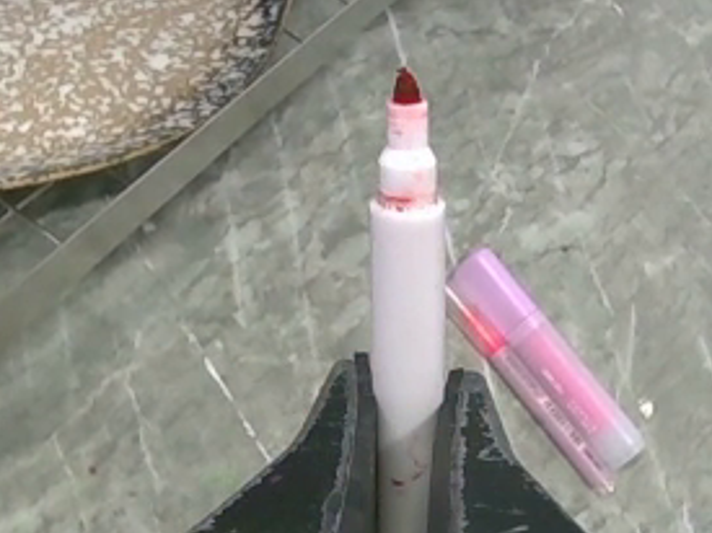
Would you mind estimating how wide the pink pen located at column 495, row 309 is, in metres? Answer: 0.033 m
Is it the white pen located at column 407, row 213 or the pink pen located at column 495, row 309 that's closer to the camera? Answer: the white pen
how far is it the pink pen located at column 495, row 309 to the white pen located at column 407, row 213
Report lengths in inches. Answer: 13.8 in
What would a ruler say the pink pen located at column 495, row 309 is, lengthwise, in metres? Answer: 0.117 m
